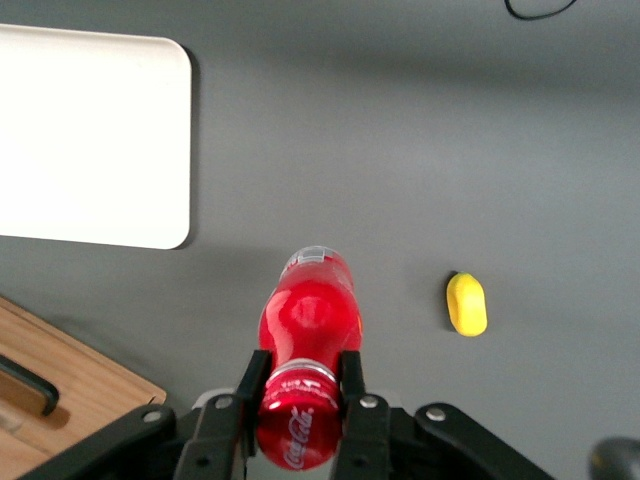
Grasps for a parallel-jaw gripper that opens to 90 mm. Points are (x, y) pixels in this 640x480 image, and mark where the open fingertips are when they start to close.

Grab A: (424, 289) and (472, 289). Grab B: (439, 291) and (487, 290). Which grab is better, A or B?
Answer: B

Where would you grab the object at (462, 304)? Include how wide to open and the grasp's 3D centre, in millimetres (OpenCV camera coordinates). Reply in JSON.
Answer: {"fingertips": [[435, 304], [491, 302]], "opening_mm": 77, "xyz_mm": [190, 86, 526]}

